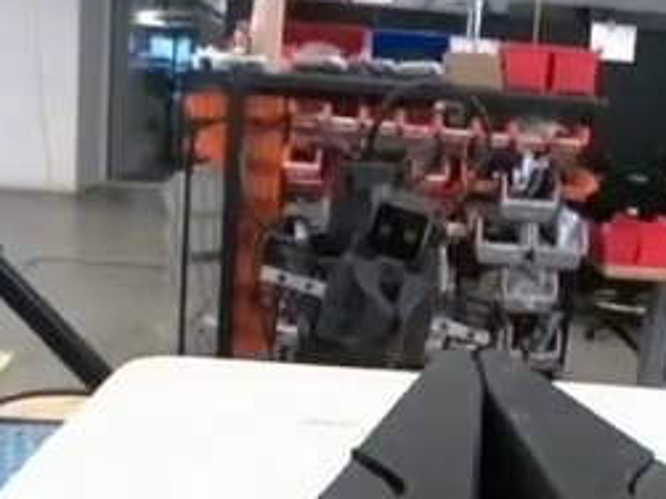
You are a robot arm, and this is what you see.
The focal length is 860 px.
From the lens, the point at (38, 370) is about 318 centimeters away.
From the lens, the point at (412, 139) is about 221 centimeters away.
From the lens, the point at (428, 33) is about 355 centimeters away.
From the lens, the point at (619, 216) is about 224 centimeters away.
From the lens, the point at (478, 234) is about 217 centimeters away.
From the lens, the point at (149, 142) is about 510 centimeters away.
